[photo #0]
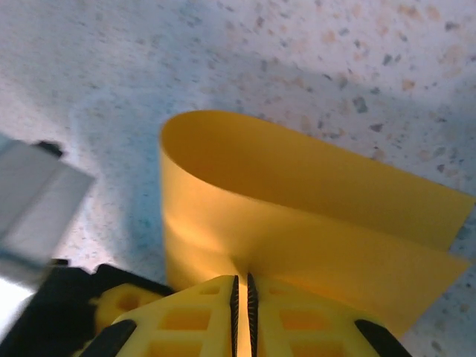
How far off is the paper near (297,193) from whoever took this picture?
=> 86 mm
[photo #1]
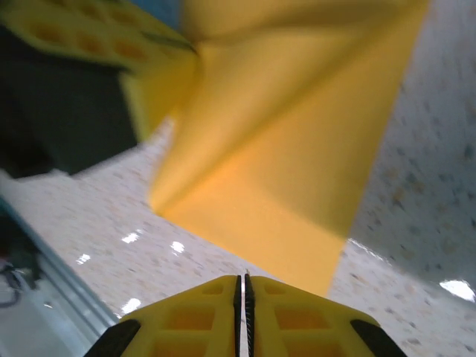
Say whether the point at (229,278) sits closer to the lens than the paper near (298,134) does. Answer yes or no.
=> Yes
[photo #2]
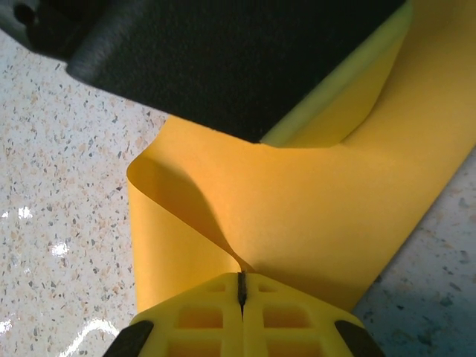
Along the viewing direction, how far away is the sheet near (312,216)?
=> 89 mm
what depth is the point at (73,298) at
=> 133 mm
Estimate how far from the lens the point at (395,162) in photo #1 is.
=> 92 mm
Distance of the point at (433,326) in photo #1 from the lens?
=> 98 mm
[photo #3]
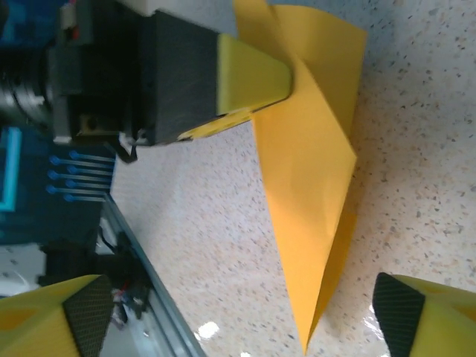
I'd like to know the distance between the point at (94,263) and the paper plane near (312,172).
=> 444 mm
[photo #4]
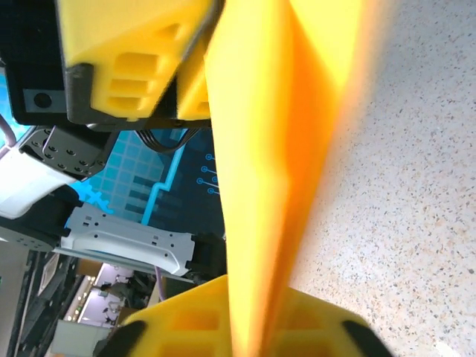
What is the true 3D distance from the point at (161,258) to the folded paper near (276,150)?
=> 450 mm
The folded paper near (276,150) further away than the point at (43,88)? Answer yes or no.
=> No
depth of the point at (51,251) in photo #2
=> 143 mm
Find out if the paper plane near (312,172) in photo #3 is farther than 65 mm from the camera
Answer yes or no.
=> Yes
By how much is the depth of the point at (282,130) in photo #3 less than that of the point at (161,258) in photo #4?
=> 306 mm
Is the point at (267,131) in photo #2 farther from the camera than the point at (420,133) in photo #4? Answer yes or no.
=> No
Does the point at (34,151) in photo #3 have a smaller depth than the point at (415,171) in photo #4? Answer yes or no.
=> No
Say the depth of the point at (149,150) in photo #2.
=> 119 mm
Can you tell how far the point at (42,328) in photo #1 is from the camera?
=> 402 mm
